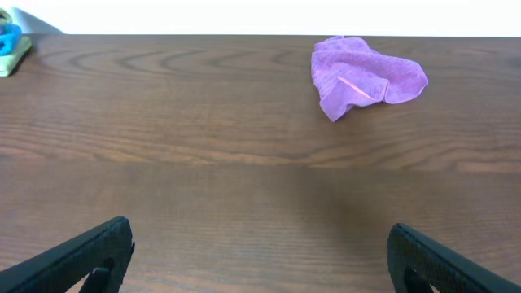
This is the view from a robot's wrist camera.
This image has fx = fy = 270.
### Please report the left/right offset of the purple cloth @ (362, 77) from the gripper. Give it in inches. Number only. Count right as positive.
+7.3

### Going 38 inches along the direction the fingers point: short of the purple cloth still? (yes/no)
no

